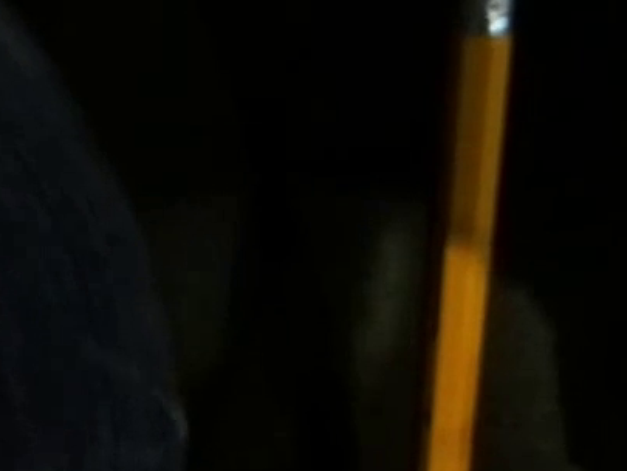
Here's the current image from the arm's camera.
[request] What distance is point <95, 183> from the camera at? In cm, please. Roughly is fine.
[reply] 12 centimetres
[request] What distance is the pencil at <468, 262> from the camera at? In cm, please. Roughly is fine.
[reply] 16 centimetres
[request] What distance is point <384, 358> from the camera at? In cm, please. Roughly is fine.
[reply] 18 centimetres
